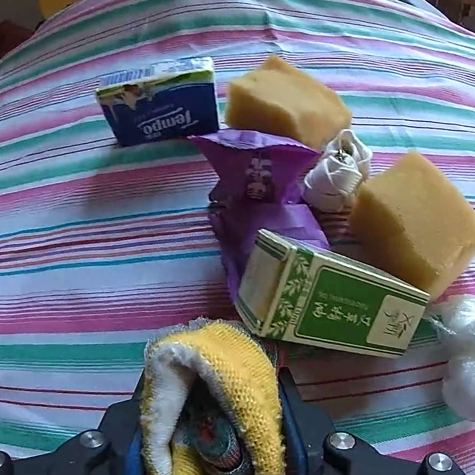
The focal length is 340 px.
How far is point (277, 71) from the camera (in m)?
0.199
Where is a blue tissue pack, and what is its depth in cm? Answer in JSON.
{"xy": [167, 98], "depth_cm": 18.7}
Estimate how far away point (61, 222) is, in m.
0.202
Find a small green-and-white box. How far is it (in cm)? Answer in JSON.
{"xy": [301, 292], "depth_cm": 10.6}
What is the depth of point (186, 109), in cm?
19.7
